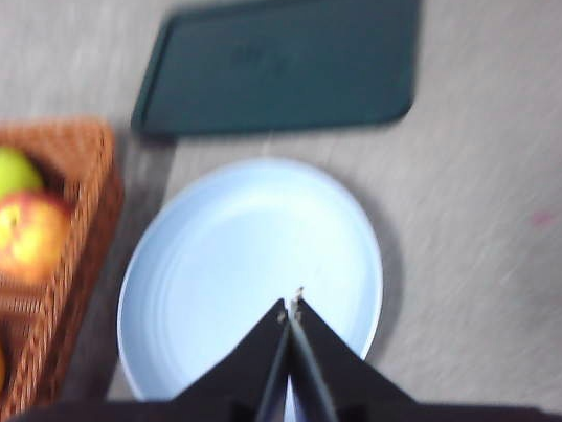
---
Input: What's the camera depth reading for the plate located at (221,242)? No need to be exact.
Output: Around 15 inches.
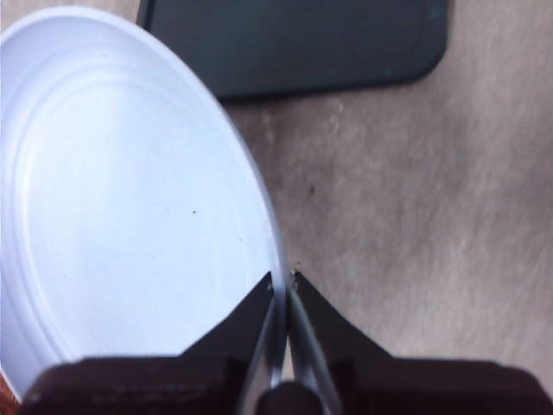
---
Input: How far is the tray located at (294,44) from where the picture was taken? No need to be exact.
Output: It's 11 inches away.
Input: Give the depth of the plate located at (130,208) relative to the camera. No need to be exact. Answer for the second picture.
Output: The camera is 7 inches from the plate located at (130,208).
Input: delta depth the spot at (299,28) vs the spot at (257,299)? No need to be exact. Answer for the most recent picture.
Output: Roughly 7 inches farther from the camera.
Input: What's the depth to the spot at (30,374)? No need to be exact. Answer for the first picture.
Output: Around 13 inches.
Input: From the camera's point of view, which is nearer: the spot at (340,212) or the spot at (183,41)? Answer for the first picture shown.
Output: The spot at (340,212), it seems.
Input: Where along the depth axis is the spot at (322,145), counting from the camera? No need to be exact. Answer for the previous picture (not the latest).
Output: Roughly 15 inches.
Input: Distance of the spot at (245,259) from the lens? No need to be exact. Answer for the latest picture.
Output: Estimated at 6 inches.
